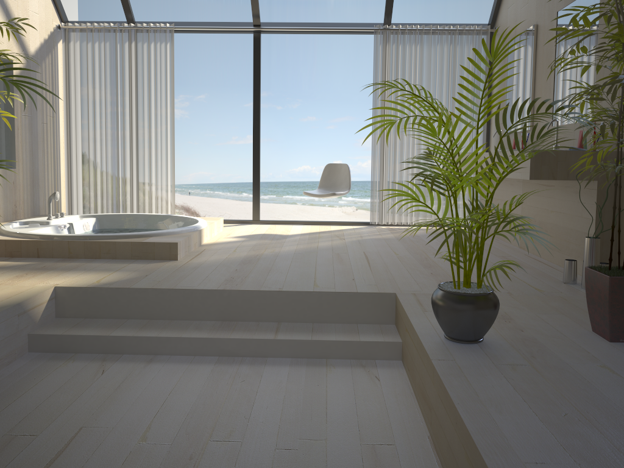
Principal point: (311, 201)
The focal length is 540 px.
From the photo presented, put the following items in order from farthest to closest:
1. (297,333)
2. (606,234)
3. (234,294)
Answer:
1. (606,234)
2. (234,294)
3. (297,333)

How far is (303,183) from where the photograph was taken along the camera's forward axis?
16.1 metres

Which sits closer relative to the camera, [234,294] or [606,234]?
[234,294]

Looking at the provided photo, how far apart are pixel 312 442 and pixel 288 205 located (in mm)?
14348

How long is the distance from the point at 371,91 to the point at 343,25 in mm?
10258

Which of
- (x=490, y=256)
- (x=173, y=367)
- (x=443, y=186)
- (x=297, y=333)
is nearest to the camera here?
(x=173, y=367)

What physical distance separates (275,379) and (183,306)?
78 cm

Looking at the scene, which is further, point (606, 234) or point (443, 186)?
point (443, 186)

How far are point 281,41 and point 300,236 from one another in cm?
1196

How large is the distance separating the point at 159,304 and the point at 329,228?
9.50 ft

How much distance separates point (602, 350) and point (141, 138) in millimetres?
4885

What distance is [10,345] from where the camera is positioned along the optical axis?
2.50 metres

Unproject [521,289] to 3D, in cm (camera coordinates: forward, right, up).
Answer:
(299, 116, -48)

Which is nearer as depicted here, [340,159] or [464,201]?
[464,201]

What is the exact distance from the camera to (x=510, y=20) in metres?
5.12

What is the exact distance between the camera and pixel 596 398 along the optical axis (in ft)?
5.27

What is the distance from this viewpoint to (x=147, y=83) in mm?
5713

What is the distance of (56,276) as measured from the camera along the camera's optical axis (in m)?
3.14

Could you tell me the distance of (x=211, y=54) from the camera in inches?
609

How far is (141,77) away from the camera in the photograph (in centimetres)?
571

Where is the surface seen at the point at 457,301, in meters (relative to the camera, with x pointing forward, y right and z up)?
(2.01, 0.54, -0.37)

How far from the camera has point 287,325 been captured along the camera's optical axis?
284cm

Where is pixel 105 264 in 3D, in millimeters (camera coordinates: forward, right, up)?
(3542, -1359, -411)
